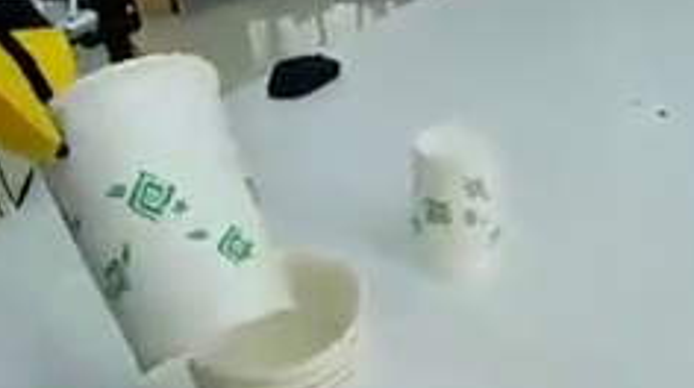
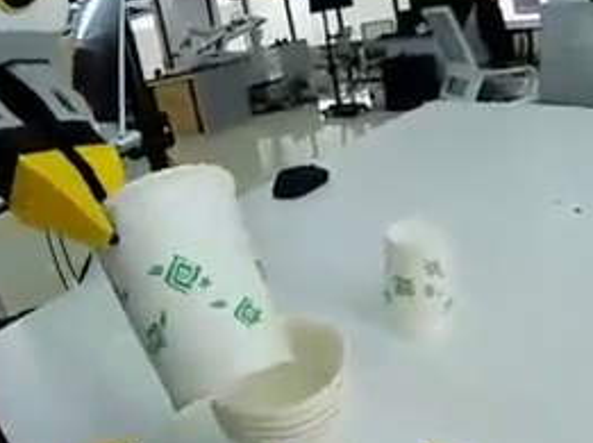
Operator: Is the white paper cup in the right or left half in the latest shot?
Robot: Left.
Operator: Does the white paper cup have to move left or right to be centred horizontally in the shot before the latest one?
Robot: Right.
